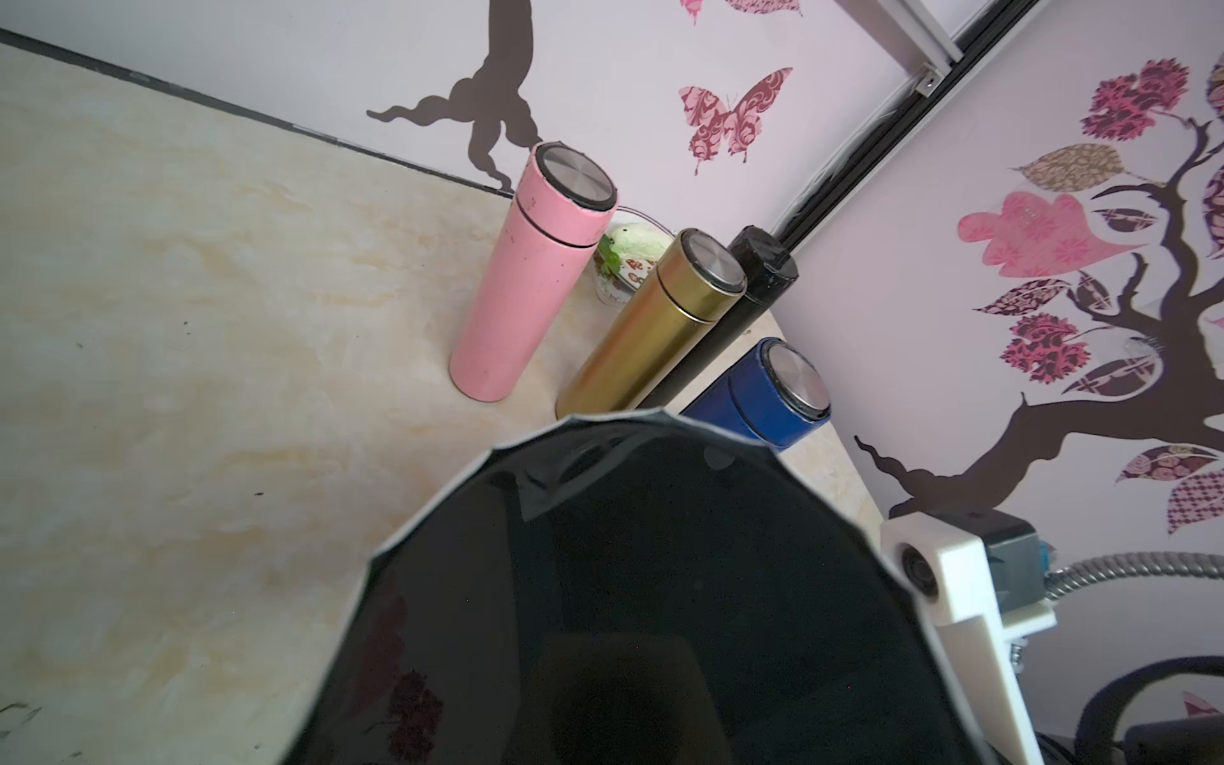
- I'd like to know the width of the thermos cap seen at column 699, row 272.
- 2.3 inches.
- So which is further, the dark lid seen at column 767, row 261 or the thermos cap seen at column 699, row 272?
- The dark lid.
